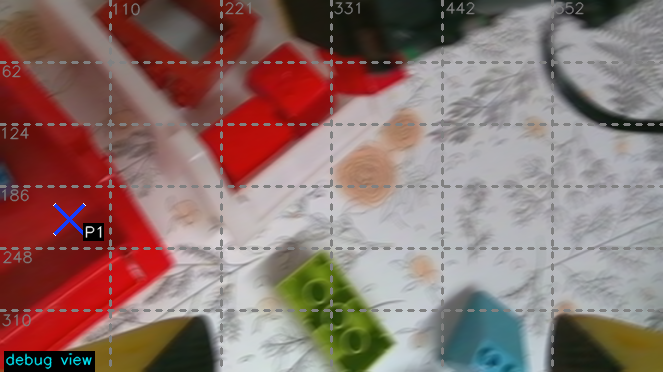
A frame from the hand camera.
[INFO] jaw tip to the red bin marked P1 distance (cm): 23.5
